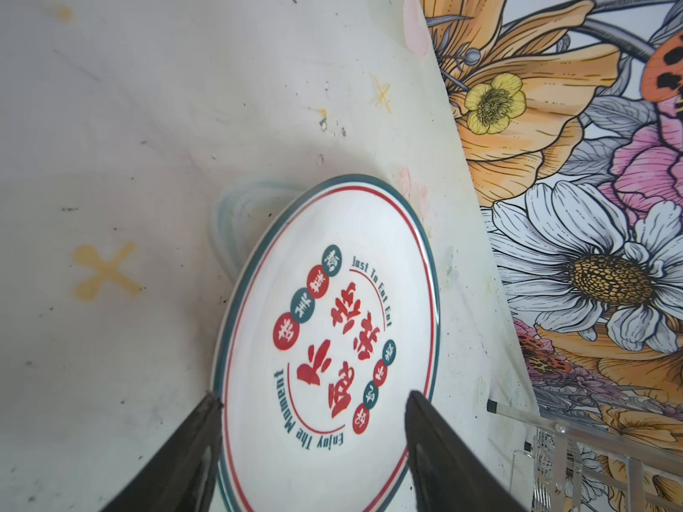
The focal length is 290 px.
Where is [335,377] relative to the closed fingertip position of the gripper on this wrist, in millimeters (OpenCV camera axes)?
(5, 24, 90)

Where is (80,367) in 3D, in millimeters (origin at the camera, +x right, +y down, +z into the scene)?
(-90, 36, 92)

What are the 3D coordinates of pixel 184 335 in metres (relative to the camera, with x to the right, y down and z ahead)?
(-0.067, 0.031, 0.118)

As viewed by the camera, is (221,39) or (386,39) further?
(386,39)

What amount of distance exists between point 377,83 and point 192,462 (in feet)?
0.799

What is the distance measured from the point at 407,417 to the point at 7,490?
4.89 inches

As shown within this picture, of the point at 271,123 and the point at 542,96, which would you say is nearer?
the point at 271,123

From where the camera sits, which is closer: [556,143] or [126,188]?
[126,188]

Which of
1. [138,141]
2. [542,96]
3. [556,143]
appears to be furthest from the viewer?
[556,143]

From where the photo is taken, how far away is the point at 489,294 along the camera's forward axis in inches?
17.91

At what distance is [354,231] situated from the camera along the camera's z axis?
0.192 meters

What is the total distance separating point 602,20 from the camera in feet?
0.809

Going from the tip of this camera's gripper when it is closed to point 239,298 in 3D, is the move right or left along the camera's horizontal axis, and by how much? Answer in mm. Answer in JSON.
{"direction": "left", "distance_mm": 31}

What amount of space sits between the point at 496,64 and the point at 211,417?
0.361 m

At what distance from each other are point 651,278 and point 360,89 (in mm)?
442

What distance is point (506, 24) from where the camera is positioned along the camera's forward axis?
0.270 meters

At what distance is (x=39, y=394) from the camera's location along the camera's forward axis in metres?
0.084

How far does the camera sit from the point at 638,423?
0.672 m

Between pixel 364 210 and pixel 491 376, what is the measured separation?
1.313 ft

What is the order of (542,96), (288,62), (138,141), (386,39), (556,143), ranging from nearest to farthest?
1. (138,141)
2. (288,62)
3. (386,39)
4. (542,96)
5. (556,143)

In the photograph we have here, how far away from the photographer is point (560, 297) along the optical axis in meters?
0.493

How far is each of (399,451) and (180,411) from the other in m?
0.166

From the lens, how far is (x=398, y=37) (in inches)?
9.80

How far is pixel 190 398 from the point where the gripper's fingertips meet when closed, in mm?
62

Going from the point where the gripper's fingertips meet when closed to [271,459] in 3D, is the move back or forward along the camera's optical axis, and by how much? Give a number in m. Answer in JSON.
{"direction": "forward", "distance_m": 0.050}

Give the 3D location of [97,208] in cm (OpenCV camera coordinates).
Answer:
(-8.7, -1.6, 9.4)

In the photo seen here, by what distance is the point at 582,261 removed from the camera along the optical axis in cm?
42.5
